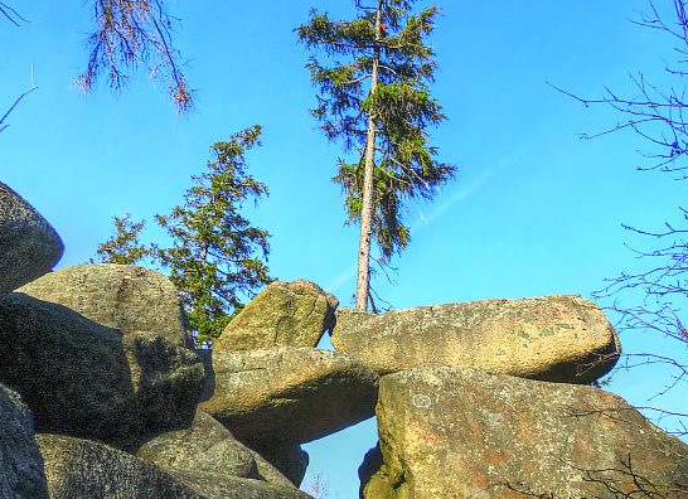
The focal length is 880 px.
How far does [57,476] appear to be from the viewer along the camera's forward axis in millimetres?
4152

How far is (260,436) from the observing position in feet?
39.8

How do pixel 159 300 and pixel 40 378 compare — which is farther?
pixel 159 300

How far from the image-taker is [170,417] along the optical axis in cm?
868

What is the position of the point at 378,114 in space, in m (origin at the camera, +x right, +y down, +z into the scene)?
(0.86, -3.36, 21.94)

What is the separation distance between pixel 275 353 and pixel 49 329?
479cm

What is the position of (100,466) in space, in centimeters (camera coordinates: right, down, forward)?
(-123, 110, 446)

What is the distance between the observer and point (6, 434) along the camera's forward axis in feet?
9.09

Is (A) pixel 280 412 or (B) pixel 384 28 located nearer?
(A) pixel 280 412

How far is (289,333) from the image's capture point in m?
13.0

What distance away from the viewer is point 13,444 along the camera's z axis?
9.21 ft

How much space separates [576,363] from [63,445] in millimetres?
8617

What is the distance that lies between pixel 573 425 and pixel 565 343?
1.65 meters

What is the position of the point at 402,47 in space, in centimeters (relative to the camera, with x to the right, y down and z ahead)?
(150, -516, 2259)

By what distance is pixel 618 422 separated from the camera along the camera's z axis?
10.4 meters

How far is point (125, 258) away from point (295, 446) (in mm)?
16155

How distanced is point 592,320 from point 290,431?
439 centimetres

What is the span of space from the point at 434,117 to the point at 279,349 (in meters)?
12.0

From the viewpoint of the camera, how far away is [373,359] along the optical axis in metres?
12.2

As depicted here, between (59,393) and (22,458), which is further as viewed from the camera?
(59,393)

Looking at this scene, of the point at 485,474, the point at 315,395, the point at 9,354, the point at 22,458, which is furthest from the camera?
the point at 315,395

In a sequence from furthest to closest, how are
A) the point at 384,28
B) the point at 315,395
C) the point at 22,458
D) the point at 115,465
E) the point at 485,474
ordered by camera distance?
the point at 384,28 > the point at 315,395 > the point at 485,474 > the point at 115,465 > the point at 22,458

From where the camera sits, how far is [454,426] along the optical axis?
390 inches
